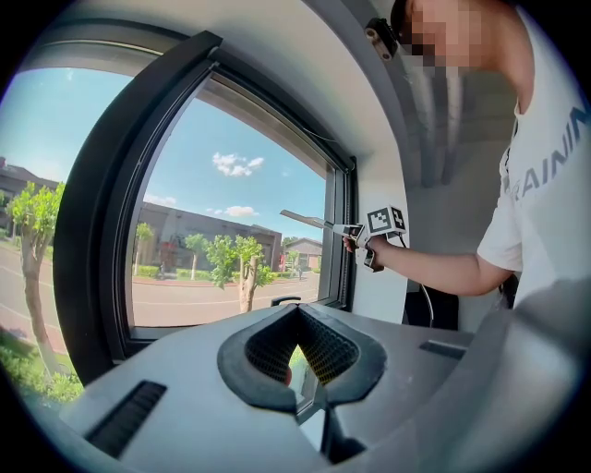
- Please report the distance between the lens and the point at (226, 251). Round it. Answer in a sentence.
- Measured from the camera, the point at (226, 251) is 15 inches away.
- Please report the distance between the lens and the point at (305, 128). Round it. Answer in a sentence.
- Measured from the camera, the point at (305, 128) is 19 inches away.
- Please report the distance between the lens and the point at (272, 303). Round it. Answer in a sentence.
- Measured from the camera, the point at (272, 303) is 17 inches away.
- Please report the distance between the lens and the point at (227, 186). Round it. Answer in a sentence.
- Measured from the camera, the point at (227, 186) is 14 inches away.
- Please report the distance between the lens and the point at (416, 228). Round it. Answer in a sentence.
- Measured from the camera, the point at (416, 228) is 50 inches away.
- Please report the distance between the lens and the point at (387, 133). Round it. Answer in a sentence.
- Measured from the camera, the point at (387, 133) is 22 inches away.
